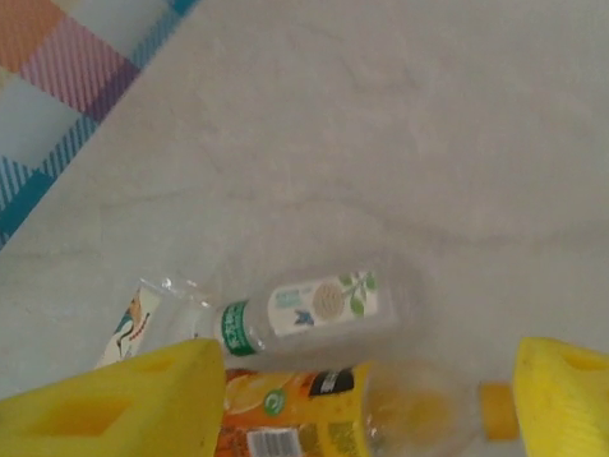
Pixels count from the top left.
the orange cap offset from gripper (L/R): right: 7.4 centimeters
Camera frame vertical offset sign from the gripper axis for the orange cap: down
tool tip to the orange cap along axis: 11.5 centimeters
